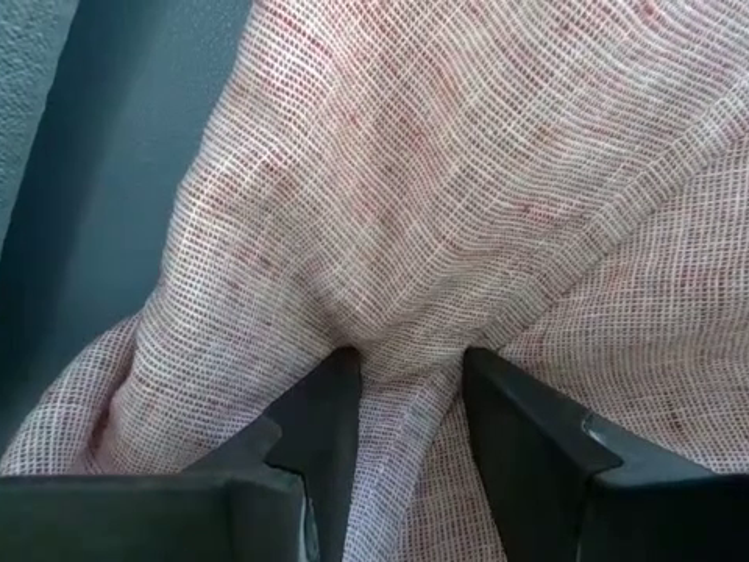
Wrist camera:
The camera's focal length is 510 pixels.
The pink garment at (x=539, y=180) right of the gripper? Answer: yes
